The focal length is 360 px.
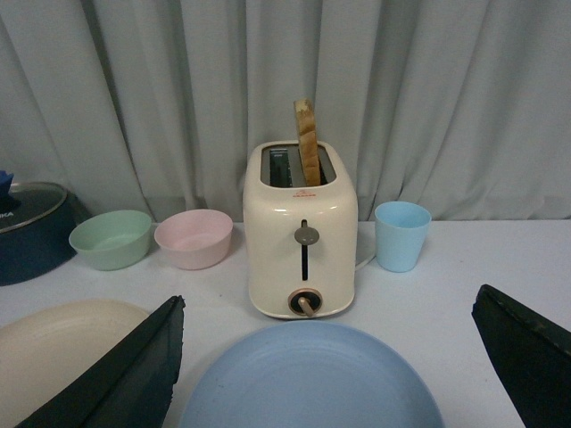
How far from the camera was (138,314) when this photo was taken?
1.341 feet

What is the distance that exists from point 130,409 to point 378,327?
38.0 centimetres

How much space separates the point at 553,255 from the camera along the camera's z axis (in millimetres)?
524

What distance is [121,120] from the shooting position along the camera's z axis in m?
0.513

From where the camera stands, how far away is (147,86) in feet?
1.564

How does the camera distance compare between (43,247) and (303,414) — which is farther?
(43,247)

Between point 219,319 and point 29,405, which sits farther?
point 219,319

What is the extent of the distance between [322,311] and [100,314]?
26.3cm

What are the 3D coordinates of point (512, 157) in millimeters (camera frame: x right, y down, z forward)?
(337, -91, 523)

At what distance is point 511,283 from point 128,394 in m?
0.529

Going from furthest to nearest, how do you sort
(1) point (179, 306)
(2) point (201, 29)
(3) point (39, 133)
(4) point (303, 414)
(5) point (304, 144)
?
(3) point (39, 133)
(2) point (201, 29)
(5) point (304, 144)
(4) point (303, 414)
(1) point (179, 306)

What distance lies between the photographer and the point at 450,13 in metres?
0.409

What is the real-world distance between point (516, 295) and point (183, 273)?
44.7 cm

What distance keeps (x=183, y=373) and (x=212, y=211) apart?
0.268 m

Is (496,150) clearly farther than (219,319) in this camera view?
Yes

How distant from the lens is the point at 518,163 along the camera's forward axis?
1.737 feet

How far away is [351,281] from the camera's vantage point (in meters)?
0.409

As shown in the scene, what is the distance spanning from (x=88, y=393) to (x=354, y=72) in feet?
1.506

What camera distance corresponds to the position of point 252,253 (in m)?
0.386

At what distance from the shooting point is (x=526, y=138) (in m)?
0.504

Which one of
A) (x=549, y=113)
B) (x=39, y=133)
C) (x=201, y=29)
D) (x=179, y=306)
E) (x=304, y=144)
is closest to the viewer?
(x=179, y=306)

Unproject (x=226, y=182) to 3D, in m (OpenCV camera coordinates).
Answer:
(-0.093, -0.056, 0.555)

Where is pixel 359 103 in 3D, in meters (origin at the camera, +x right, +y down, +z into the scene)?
(0.099, -0.153, 0.472)
